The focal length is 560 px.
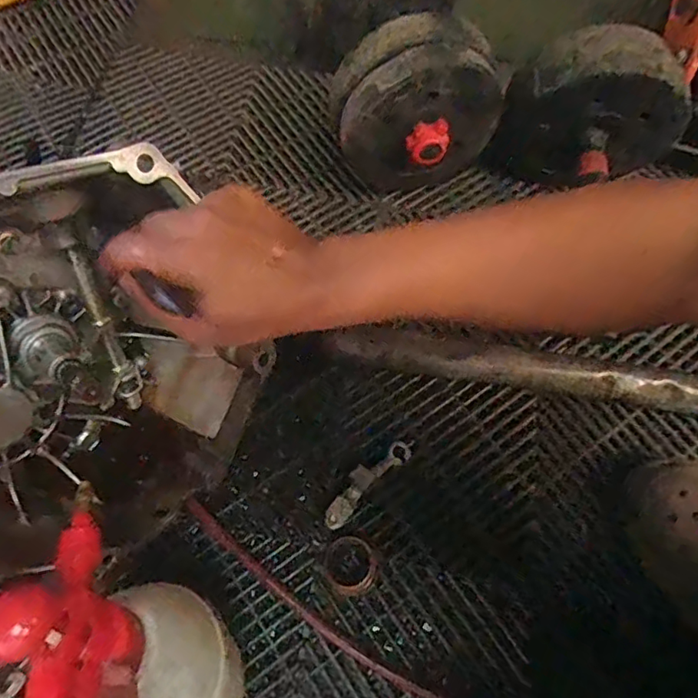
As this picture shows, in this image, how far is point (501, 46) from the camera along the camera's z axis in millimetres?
1013

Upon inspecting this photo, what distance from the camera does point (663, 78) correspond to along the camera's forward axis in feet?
1.722

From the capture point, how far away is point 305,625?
515mm

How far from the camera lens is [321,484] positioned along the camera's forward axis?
1.853 feet

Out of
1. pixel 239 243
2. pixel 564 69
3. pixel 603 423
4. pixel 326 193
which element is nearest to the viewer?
pixel 239 243

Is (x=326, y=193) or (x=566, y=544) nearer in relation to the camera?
(x=566, y=544)

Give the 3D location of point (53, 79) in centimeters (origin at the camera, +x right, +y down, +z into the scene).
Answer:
(-39.4, -35.9, 71.2)

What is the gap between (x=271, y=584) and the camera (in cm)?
51.8

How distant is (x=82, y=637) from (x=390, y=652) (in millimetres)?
302

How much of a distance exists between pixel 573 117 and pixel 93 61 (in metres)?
0.618

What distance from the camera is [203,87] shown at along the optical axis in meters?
0.725

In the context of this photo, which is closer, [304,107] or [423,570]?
[423,570]

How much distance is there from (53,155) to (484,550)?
674mm

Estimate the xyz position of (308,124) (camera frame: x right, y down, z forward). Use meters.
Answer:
(-0.053, -0.292, 0.711)

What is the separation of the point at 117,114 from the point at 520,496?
664 mm

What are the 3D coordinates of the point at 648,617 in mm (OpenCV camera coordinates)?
(259, 232, 502)

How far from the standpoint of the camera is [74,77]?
0.716 meters

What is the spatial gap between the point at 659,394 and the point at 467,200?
0.314 meters

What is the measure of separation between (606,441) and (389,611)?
10.85 inches

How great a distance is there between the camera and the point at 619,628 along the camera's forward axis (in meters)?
0.504

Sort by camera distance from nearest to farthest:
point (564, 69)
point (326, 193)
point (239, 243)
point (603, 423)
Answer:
point (239, 243), point (564, 69), point (603, 423), point (326, 193)

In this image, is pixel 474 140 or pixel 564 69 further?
pixel 474 140

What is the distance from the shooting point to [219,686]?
37.4 centimetres
